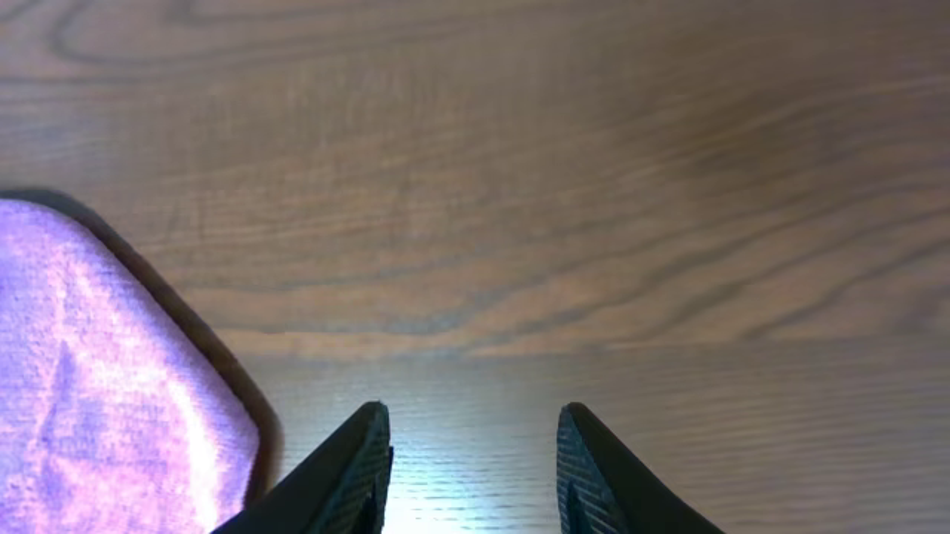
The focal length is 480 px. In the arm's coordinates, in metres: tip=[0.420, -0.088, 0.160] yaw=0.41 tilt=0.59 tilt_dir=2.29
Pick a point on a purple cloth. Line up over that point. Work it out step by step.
Purple cloth: pixel (129, 432)
Spot straight below the gripper: (534, 369)
Gap right in the picture: about -0.249 m
Gap up in the picture: about -0.044 m
Picture right, in the arm's axes = (cos(yaw), sin(yaw)) = (cos(0.41), sin(0.41)) = (0.917, 0.399)
Picture up, in the arm's axes = (-sin(yaw), cos(yaw)) = (-0.399, 0.917)
Move = gap right * picture right + gap up * picture up = -0.249 * (0.917, 0.399) + (-0.044) * (-0.399, 0.917) = (-0.211, -0.140) m
New position = tip + move = (0.420, -0.088) + (-0.211, -0.140) = (0.209, -0.228) m
Distance to move = sqrt((-0.211)^2 + (-0.140)^2) = 0.253 m
Lined up before the move (within 0.02 m)? 0.253 >= 0.02, so no
